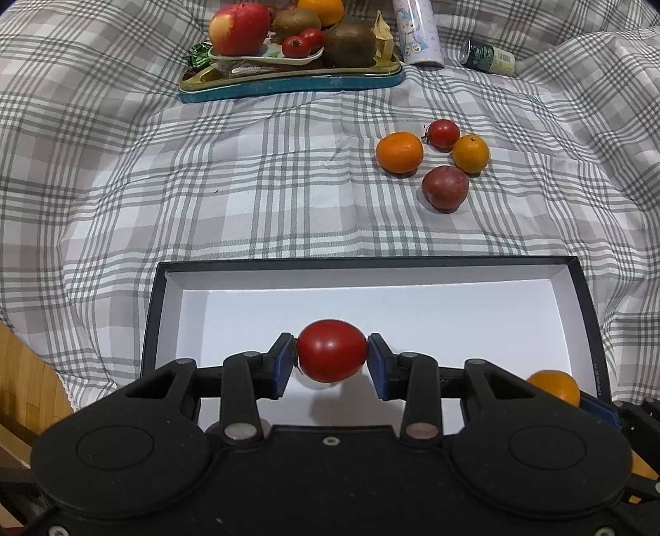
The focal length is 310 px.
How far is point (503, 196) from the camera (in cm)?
27.2
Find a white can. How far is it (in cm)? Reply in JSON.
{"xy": [416, 23], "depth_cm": 35.0}
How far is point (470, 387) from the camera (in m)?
0.08
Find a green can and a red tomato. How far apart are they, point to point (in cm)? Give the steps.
Green can: pixel (479, 56), depth ≈ 39.5 cm
Red tomato: pixel (333, 350), depth ≈ 13.5 cm
Difference across the image ≈ 48.1 cm
Depth difference = 39.5 − 13.5 = 26.0 cm
Distance = √(difference across the image² + depth difference²) = √(48.1² + 26.0²) = 54.7 cm
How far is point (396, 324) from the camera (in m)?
0.22
